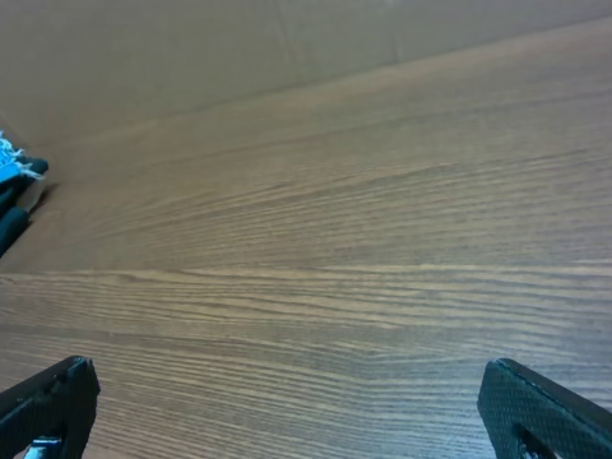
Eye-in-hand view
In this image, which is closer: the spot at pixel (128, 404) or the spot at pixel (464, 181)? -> The spot at pixel (128, 404)
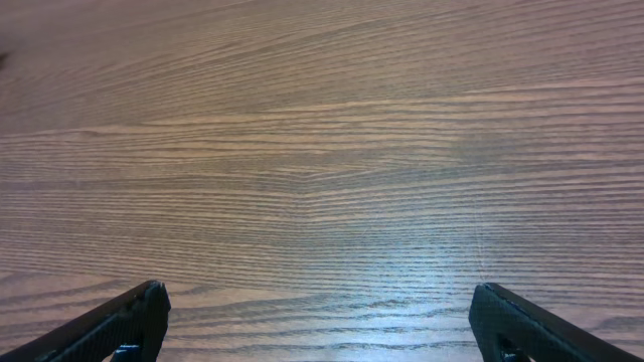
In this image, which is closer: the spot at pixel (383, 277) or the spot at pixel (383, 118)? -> The spot at pixel (383, 277)
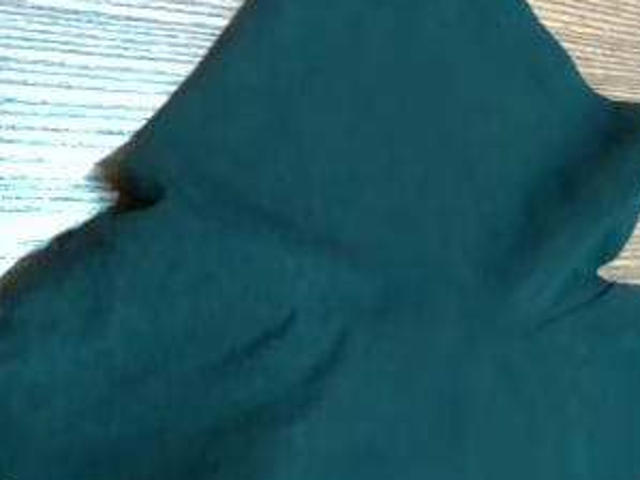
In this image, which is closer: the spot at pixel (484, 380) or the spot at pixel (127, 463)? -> The spot at pixel (127, 463)
